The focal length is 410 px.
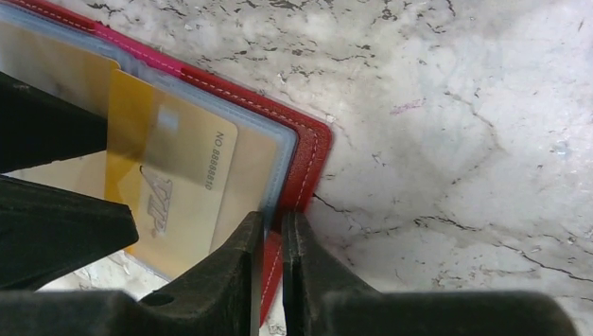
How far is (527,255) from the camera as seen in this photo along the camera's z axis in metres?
0.125

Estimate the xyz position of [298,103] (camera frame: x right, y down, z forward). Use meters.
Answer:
(0.001, -0.021, 0.135)

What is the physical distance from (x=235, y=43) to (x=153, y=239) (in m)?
0.093

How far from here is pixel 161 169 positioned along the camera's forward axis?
16.1 centimetres

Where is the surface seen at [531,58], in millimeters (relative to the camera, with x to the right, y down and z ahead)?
(60, -28, 104)

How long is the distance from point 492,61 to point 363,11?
0.037m

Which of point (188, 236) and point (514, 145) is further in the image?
point (188, 236)

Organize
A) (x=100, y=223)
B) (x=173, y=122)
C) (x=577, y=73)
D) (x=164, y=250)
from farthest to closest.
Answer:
(x=164, y=250) > (x=173, y=122) > (x=100, y=223) > (x=577, y=73)

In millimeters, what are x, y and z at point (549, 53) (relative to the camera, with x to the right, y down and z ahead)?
(63, -29, 102)

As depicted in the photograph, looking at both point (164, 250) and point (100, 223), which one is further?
point (164, 250)

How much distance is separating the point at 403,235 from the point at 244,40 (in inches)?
3.30

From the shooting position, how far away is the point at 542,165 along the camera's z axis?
4.45 inches

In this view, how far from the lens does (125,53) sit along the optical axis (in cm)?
15.2

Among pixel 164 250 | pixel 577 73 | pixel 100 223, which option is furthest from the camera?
pixel 164 250

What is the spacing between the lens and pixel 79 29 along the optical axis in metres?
0.158

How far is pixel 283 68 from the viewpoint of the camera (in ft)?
0.435

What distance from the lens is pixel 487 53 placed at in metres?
0.108

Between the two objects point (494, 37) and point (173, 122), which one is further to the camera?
point (173, 122)

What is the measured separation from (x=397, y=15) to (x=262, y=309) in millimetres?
130

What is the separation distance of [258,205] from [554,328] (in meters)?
0.123

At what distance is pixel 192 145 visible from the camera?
15.2cm

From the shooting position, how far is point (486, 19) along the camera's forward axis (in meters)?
0.105
